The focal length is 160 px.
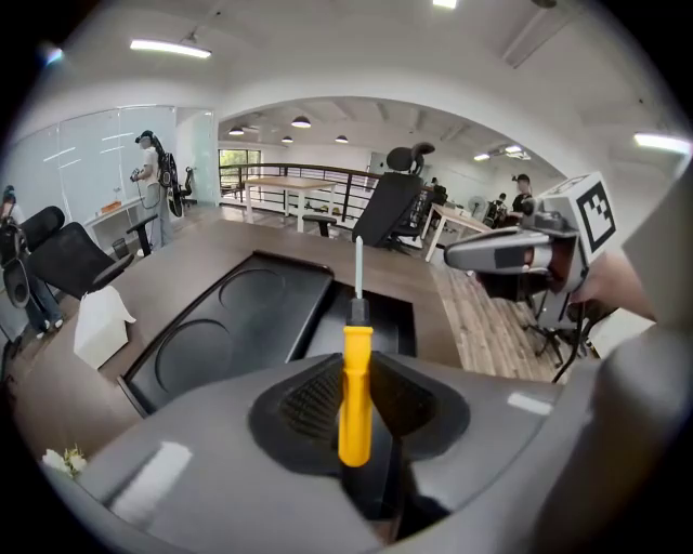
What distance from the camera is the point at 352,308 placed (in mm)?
125

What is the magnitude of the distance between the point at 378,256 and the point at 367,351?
1.196 feet

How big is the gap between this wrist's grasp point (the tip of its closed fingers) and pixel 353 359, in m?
0.011

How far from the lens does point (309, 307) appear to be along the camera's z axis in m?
0.177

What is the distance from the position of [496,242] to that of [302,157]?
4.711 meters

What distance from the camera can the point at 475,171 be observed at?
2915 mm

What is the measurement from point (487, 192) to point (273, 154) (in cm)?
563.8

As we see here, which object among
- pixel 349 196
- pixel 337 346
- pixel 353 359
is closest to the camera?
pixel 353 359

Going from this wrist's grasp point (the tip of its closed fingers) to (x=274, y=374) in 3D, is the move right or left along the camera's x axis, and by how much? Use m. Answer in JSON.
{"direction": "left", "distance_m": 0.045}

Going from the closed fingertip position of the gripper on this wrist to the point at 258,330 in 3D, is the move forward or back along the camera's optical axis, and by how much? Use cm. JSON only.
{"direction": "forward", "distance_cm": 3.0}

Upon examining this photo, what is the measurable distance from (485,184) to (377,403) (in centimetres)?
496.6

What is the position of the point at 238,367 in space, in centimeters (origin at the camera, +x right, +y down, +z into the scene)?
(-9.1, 7.7, 10.7)

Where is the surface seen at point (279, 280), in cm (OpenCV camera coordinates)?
(-9.3, 0.9, 20.4)

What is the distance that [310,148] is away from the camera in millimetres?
3390

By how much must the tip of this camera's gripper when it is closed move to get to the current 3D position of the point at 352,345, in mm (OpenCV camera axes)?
(-6, 0, 5)

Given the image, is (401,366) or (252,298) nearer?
(401,366)

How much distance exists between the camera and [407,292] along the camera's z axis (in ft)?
1.118

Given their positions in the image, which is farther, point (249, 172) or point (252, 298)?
point (249, 172)

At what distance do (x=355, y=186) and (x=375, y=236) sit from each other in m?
2.139

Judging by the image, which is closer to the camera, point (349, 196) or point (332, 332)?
point (332, 332)

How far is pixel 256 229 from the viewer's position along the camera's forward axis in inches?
19.25

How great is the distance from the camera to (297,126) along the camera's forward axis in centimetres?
305.0

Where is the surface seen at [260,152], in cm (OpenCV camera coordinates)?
(-248.4, -339.0, 353.6)

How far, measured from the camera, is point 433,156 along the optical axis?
2.978 m

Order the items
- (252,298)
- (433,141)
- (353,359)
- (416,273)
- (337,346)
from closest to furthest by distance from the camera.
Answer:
(353,359), (252,298), (337,346), (416,273), (433,141)

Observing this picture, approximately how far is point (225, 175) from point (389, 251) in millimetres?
4667

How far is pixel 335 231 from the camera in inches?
102.13
